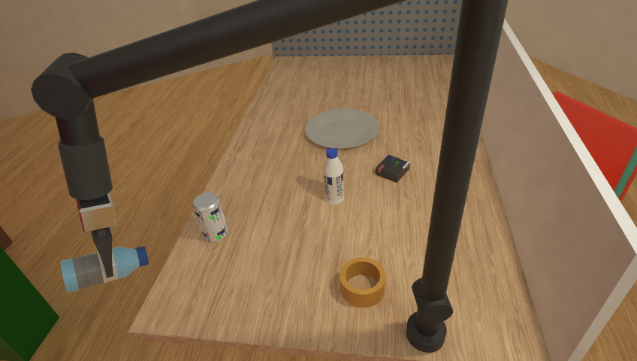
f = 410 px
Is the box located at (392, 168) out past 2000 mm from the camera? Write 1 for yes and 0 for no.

0

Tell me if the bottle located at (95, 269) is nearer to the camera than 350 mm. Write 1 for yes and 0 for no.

0

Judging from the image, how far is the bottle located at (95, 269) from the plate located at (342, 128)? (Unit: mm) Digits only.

1000

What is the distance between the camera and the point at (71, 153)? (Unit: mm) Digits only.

509

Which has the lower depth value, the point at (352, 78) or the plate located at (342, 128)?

plate located at (342, 128)

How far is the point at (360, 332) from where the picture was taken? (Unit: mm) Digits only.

844

